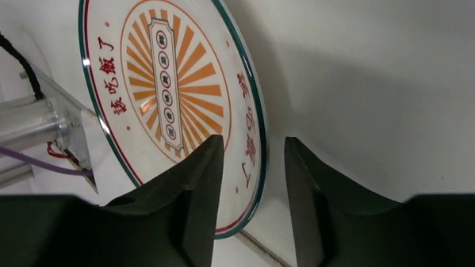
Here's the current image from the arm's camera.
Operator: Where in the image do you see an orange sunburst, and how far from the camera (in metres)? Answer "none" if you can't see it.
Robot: (199,89), 0.20 m
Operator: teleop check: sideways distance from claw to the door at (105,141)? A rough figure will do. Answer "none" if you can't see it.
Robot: none
